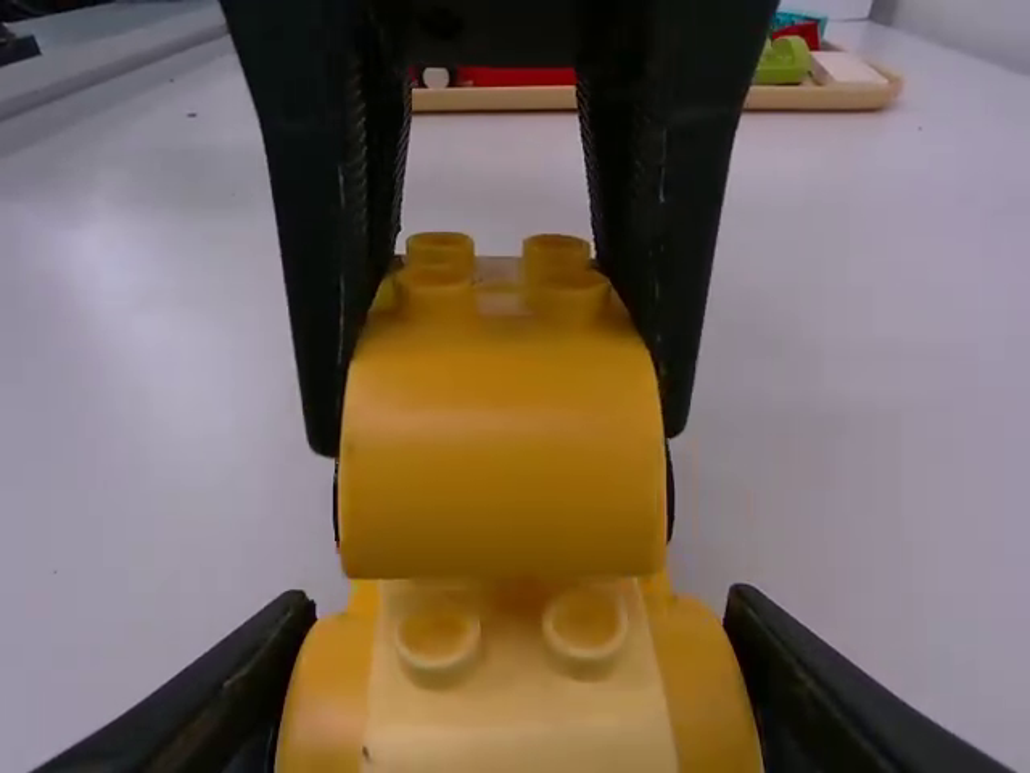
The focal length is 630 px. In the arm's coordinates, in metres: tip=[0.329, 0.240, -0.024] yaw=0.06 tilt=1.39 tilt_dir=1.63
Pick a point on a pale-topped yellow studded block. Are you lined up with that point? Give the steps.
Pale-topped yellow studded block: pixel (515, 715)
Spot straight below the gripper: (521, 625)
Offset right in the image ≈ 0.000 m
Offset up in the image ≈ -0.022 m
Image right, in the arm's axes = (cos(yaw), sin(yaw)) = (cos(0.06), sin(0.06)) = (0.998, 0.060)
Image up, in the arm's axes = (-sin(yaw), cos(yaw)) = (-0.060, 0.998)
Move = offset right · image right + offset up · image up = 0.000 · (0.998, 0.060) + (-0.022) · (-0.060, 0.998) = (0.001, -0.022) m
New position = tip + move = (0.329, 0.240) + (0.001, -0.022) = (0.330, 0.218) m
Length of the move = √(0.001² + (-0.022)²) = 0.022 m
Lined up (within 0.02 m)? 0.022 ≥ 0.02, so no
